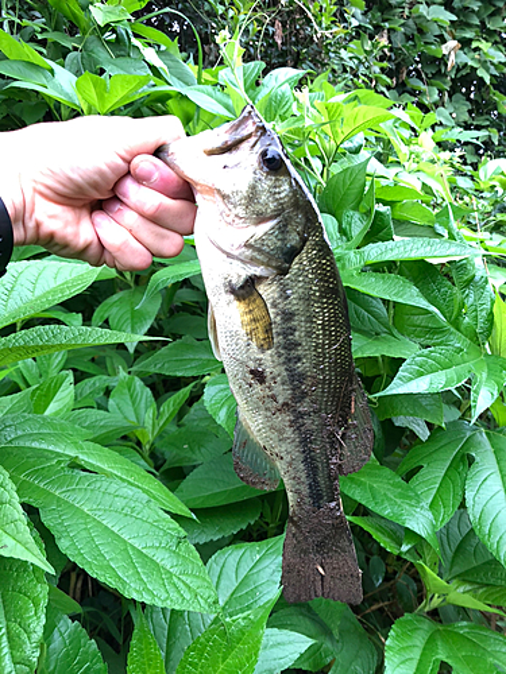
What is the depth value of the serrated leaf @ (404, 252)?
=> Approximately 0.561 metres.
